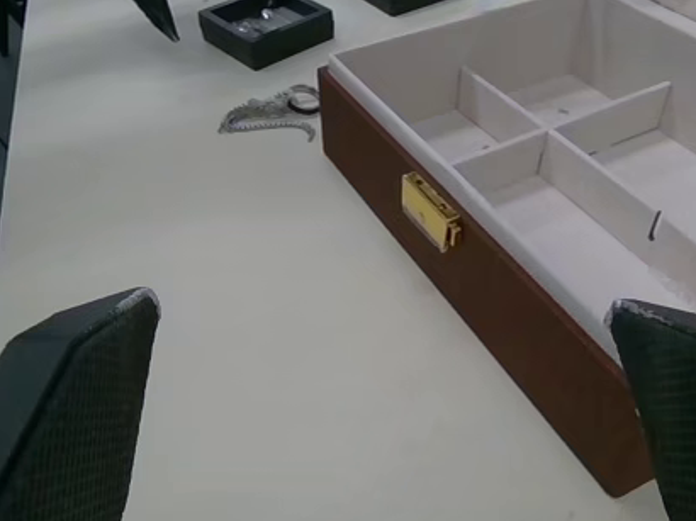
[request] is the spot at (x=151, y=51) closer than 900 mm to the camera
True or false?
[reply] true
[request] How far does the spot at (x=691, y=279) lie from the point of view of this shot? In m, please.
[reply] Approximately 0.259 m.
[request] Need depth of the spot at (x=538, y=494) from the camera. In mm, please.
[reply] 213 mm.
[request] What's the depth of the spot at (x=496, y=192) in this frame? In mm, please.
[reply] The camera is 314 mm from the spot at (x=496, y=192).
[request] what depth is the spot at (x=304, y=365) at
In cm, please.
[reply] 25.4 cm.
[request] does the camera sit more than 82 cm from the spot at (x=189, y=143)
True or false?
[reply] false
